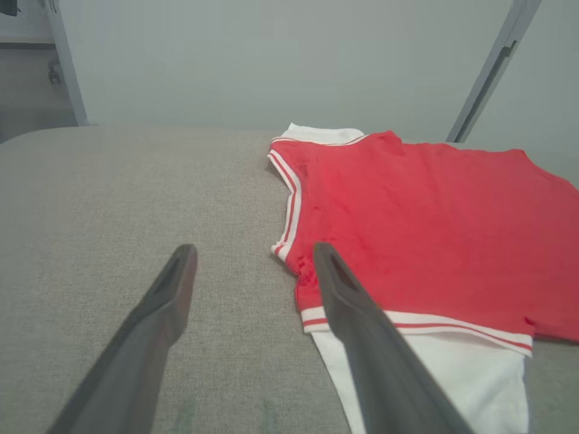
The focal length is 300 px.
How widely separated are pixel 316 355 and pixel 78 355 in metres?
0.150

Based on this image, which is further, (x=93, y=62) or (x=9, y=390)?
(x=93, y=62)

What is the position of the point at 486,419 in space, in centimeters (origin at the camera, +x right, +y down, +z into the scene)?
(11.7, 12.0, 17.5)

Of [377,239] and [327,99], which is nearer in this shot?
[377,239]

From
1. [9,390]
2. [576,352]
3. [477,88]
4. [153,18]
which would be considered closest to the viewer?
[9,390]

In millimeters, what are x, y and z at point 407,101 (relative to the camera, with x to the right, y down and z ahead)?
(292, -289, 780)

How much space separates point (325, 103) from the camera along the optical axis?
0.752 metres

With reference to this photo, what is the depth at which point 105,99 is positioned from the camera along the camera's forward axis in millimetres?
669

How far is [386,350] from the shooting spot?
0.064 meters

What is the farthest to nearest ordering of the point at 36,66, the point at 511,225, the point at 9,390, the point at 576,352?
the point at 36,66
the point at 511,225
the point at 576,352
the point at 9,390

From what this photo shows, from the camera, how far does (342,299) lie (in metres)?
0.079

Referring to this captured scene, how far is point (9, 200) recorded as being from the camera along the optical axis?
26.1cm

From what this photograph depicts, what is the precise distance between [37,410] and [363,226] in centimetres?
26.7

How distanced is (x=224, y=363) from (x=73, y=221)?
18.7 centimetres

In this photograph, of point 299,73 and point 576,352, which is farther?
point 299,73

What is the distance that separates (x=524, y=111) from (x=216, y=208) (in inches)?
36.83

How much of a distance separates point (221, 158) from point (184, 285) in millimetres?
294

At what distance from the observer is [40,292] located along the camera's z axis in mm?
189

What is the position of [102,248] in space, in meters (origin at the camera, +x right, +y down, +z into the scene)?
(-0.152, 0.025, 0.226)

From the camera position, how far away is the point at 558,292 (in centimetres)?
25.9

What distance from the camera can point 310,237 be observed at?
0.248 m

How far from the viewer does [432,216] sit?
1.020ft

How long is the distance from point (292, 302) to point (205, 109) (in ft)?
2.079
